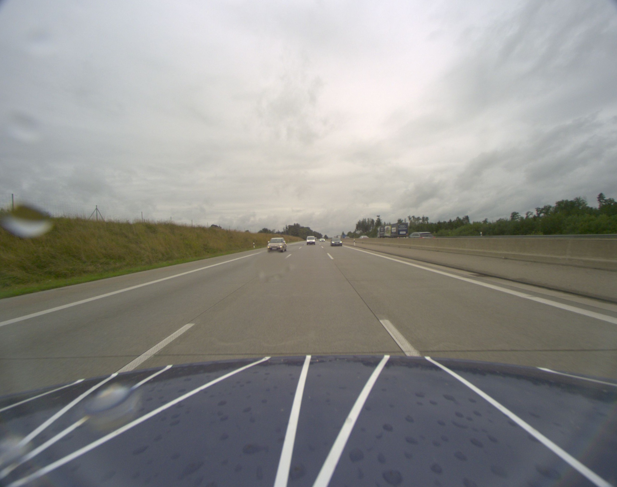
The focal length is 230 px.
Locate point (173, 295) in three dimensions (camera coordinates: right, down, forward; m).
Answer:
(-4.20, 1.61, 7.24)

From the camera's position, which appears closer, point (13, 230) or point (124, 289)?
point (124, 289)

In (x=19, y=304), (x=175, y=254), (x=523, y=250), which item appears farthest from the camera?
(x=175, y=254)

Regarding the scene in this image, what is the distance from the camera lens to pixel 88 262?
13.9 metres

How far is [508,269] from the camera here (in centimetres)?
885

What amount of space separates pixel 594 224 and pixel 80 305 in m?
63.9

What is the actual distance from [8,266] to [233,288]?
11.2 metres

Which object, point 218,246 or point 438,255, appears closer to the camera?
point 438,255

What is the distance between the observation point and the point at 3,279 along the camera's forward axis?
32.4ft

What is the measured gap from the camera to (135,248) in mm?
18452

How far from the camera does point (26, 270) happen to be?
35.5 feet

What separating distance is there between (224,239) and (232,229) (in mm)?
9501

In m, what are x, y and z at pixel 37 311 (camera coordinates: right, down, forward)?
(-6.95, 1.73, 5.98)

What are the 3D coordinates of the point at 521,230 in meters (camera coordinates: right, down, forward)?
(48.97, -2.97, 53.32)

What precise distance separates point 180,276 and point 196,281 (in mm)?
1858

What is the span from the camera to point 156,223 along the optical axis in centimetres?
2559

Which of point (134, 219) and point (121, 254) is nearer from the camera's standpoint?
point (121, 254)

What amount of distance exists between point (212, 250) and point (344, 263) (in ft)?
68.7

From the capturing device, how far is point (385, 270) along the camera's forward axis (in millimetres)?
10661

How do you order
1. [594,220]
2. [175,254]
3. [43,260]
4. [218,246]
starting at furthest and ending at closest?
[594,220] > [218,246] > [175,254] > [43,260]

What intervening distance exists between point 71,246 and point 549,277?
897 inches

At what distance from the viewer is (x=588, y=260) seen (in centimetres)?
710

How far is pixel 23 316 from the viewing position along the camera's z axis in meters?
5.58
